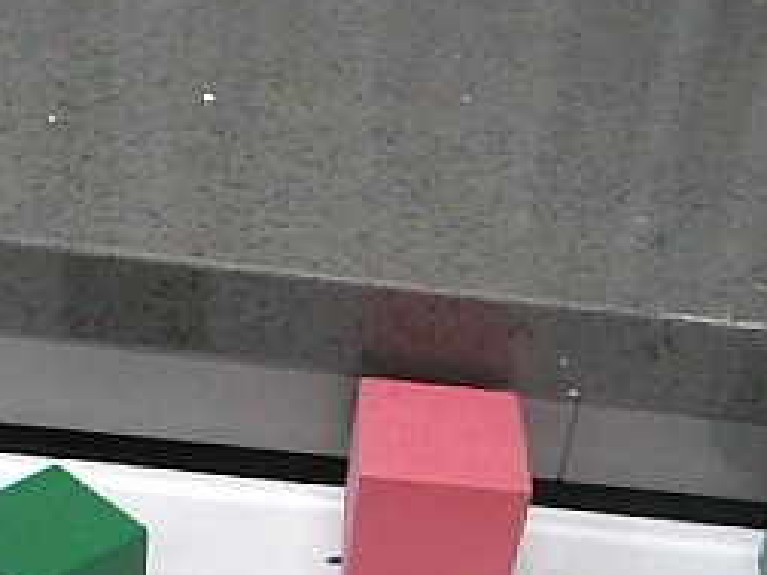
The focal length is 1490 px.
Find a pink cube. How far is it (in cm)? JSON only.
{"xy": [439, 470], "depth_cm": 50.6}
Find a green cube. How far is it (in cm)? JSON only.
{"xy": [41, 564], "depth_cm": 45.9}
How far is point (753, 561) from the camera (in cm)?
58.1
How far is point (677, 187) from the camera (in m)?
0.65
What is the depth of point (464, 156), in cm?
65.3
